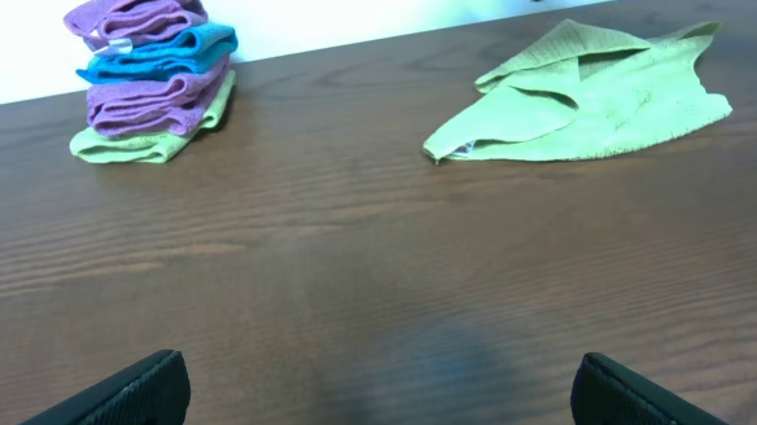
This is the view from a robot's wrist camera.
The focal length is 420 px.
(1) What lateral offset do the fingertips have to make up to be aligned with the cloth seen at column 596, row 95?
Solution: Roughly 215 millimeters right.
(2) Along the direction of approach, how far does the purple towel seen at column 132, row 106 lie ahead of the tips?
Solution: Estimated 336 millimeters.
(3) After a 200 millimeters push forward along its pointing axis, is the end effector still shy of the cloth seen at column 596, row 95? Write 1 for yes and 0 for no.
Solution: 1
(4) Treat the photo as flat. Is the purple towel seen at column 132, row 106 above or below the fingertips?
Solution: The purple towel seen at column 132, row 106 appears above the fingertips in the photo.
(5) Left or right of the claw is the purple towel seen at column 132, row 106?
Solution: Left!
